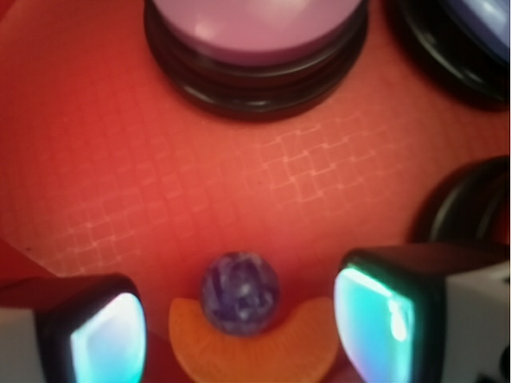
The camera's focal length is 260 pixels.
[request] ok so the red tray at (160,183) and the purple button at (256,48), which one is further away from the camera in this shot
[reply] The red tray.
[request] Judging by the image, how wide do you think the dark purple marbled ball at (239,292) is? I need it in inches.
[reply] 0.9 inches.
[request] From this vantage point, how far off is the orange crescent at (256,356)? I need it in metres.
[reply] 0.082 metres.
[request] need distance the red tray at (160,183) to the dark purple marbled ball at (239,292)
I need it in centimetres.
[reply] 5.2 centimetres.
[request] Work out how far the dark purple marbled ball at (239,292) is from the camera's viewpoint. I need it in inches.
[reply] 3.0 inches.
